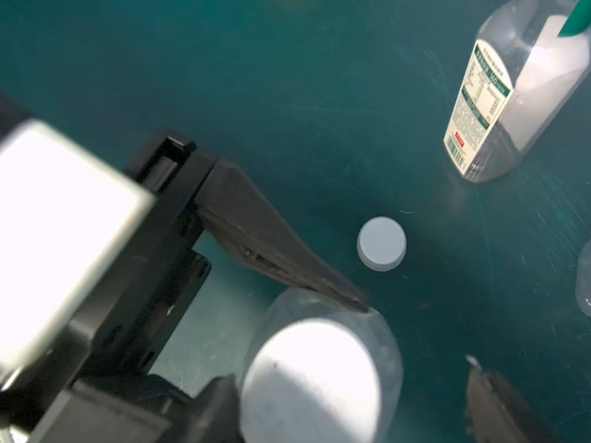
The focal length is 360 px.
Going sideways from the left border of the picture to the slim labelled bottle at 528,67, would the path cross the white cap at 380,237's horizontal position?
Yes
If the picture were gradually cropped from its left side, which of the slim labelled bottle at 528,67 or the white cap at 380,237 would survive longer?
The slim labelled bottle
